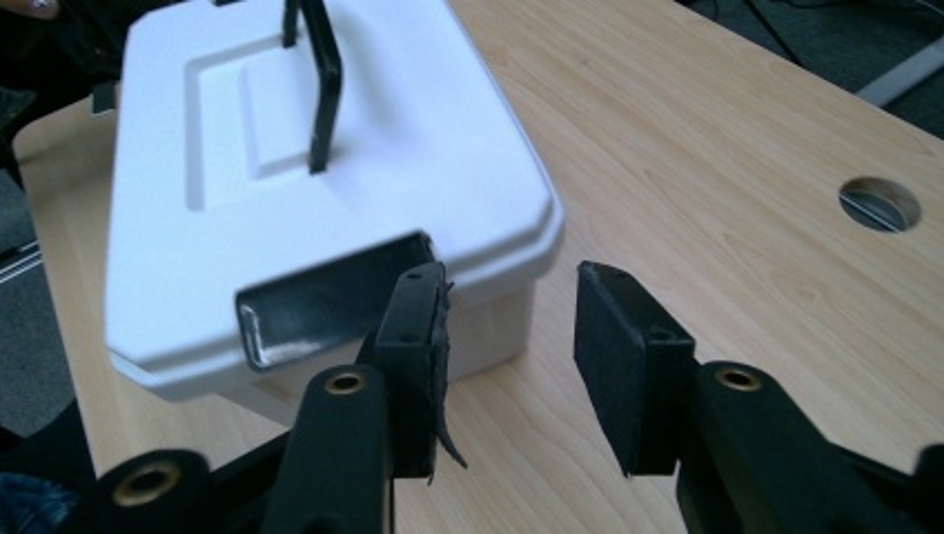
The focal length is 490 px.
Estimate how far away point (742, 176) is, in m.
0.357
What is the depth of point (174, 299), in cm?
17.5
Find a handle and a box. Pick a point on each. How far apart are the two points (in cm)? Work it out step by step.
Handle: pixel (326, 54), depth ≈ 17.8 cm
Box: pixel (228, 219), depth ≈ 19.2 cm
Gap across the image ≈ 7.4 cm
Depth gap = 19.2 - 17.8 = 1.4 cm
Straight-line distance = √(gap across the image² + depth gap²) = √(7.4² + 1.4²) = 7.5 cm
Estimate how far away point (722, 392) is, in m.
0.066
